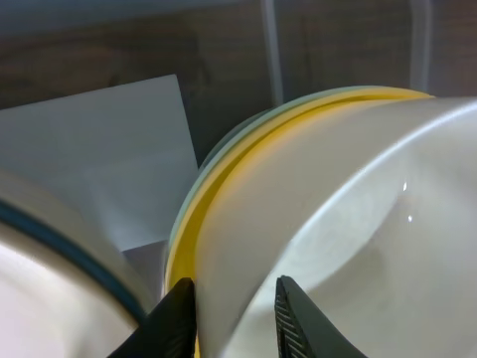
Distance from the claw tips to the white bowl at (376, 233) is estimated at 0.09 meters.
